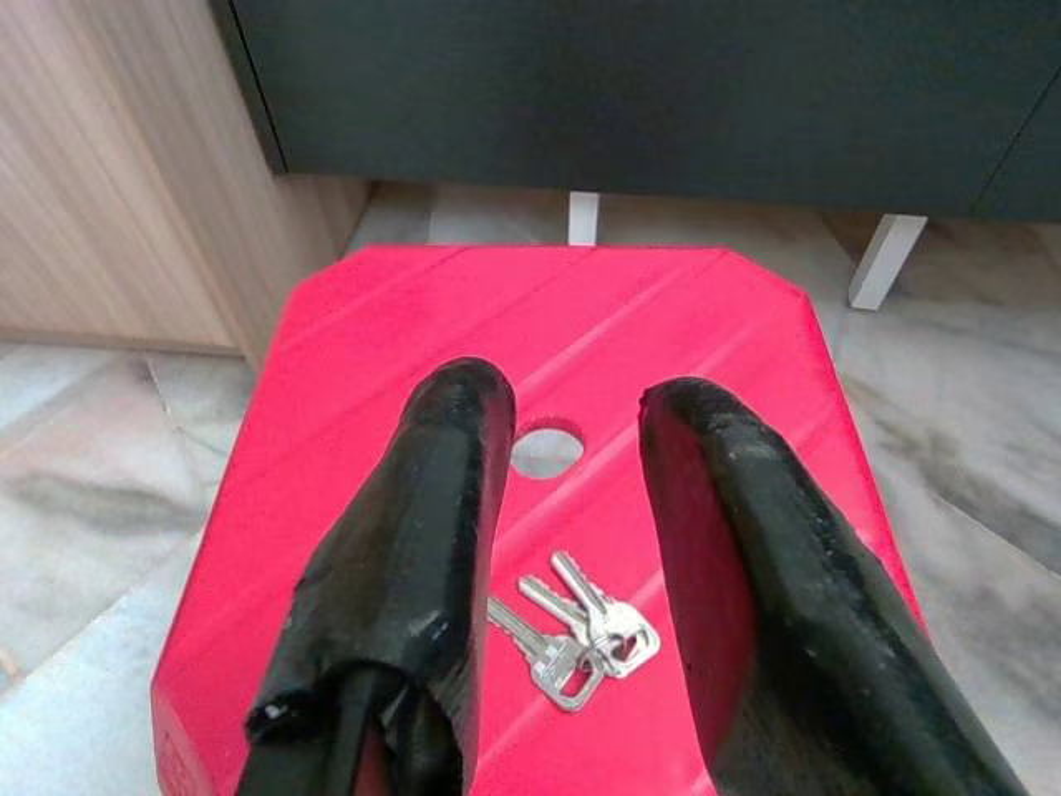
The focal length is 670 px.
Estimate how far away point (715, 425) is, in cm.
7.5
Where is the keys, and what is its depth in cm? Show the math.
Location: (574, 635)
Endpoints: (535, 577), (610, 677)
Size in the image = sqrt((610 - 535)^2 + (677 - 577)^2) = 125 px
Physical size ≈ 4.0 cm
Distance from the camera = focal length * physical size / size in the image = 670 * 4.0 / 125 = 21.4 cm
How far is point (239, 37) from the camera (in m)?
0.654
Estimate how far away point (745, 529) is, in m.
0.062
